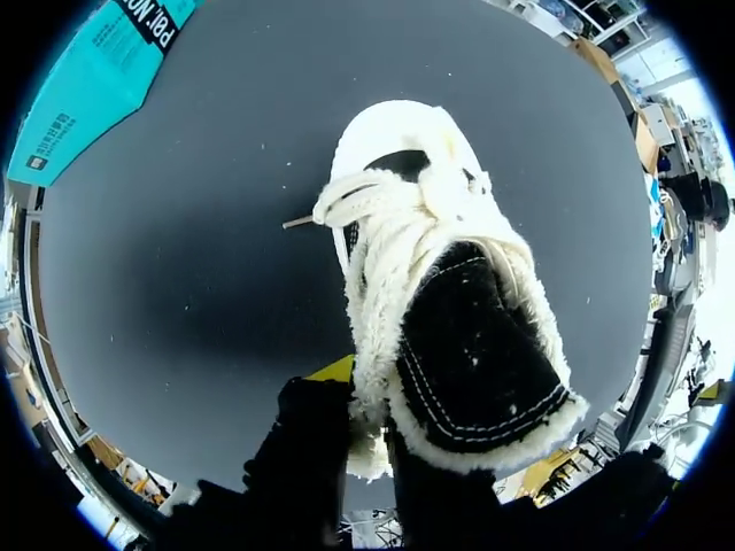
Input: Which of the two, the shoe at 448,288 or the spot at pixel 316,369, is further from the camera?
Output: the spot at pixel 316,369
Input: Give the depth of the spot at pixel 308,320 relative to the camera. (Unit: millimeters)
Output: 156 millimeters
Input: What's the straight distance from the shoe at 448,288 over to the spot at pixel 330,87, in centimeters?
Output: 17.4 centimeters
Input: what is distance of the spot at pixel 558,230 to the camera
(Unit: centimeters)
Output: 17.6 centimeters
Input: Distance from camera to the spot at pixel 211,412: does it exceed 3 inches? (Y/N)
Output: Y
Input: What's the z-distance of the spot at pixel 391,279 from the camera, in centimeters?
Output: 7.1 centimeters
